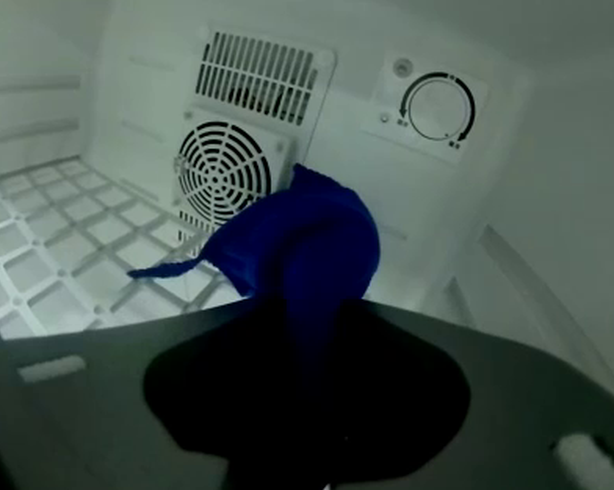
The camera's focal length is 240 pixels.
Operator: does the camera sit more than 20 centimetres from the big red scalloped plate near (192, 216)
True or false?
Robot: I don't see the big red scalloped plate anywhere in the frame.
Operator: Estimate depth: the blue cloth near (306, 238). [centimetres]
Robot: 11 centimetres
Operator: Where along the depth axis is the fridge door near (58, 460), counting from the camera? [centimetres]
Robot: I can't tell, because I don't see any fridge door.
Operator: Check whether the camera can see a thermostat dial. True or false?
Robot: True
